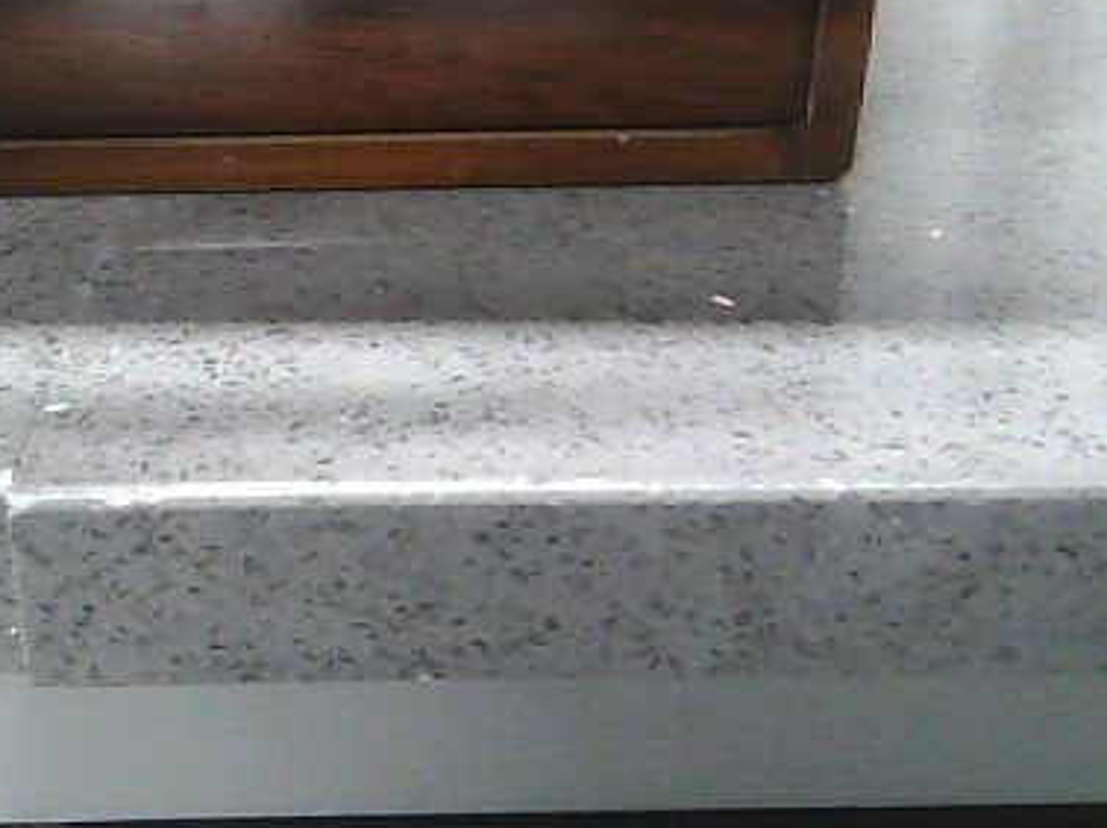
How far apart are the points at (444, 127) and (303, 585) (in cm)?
13.4
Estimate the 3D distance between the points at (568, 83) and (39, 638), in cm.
17.1
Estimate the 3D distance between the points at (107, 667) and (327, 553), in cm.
4.5
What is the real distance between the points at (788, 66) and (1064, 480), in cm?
12.8
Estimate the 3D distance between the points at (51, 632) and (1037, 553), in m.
0.167
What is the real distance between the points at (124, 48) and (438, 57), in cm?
7.3
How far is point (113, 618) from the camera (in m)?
0.245
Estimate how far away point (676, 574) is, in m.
0.243
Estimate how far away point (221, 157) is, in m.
0.345
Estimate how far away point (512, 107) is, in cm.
34.1
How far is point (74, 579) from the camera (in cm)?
24.2
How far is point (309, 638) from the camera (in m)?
0.248
